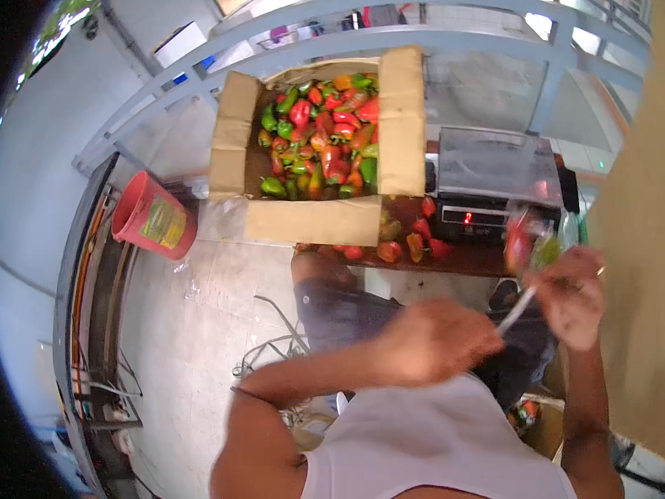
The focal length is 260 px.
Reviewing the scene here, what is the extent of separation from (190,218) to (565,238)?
1.986 m

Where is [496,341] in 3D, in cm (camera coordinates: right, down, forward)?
(14.4, 8.7, 18.5)

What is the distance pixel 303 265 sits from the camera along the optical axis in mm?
655

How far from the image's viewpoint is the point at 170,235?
1503 millimetres

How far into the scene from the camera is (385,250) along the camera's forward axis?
0.642 m

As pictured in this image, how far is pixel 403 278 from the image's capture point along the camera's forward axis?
107.5 centimetres

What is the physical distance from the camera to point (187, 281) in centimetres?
156.6

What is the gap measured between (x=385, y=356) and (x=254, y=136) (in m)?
0.570

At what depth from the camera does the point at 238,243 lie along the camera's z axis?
1.481m

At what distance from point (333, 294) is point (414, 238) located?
0.244 m

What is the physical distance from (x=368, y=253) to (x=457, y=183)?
11.60 inches

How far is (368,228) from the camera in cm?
44.4

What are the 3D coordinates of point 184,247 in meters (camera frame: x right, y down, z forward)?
(-1.105, 0.000, 1.663)

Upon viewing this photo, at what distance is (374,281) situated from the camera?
109.0 centimetres

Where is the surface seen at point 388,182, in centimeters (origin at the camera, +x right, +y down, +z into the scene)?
(9.7, -11.7, 42.7)

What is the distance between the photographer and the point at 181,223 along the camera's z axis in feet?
5.092
